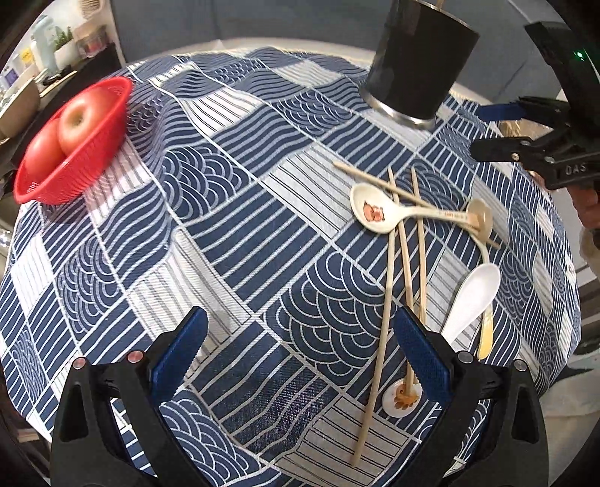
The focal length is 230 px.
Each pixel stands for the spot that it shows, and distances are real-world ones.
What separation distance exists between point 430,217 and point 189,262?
194 millimetres

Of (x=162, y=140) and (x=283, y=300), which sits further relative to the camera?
(x=162, y=140)

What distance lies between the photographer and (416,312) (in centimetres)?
15.2

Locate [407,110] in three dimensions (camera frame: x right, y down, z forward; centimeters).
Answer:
(13.2, -16.3, 22.7)

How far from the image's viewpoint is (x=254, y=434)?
10.6 centimetres

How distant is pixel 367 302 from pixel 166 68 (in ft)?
1.405

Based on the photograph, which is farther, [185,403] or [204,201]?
[204,201]

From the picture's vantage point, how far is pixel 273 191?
0.177 meters

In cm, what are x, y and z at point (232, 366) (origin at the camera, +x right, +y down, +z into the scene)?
(-4.1, 7.5, 12.4)

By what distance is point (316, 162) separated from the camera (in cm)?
19.4

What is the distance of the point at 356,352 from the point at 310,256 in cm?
7.4

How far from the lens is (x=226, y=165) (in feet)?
0.596

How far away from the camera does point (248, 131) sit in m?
0.200

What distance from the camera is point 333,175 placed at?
0.625 ft

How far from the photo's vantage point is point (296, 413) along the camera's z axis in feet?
0.383

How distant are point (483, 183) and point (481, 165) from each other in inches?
1.58

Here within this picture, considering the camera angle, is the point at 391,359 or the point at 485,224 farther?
the point at 485,224

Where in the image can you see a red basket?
[93, 142]
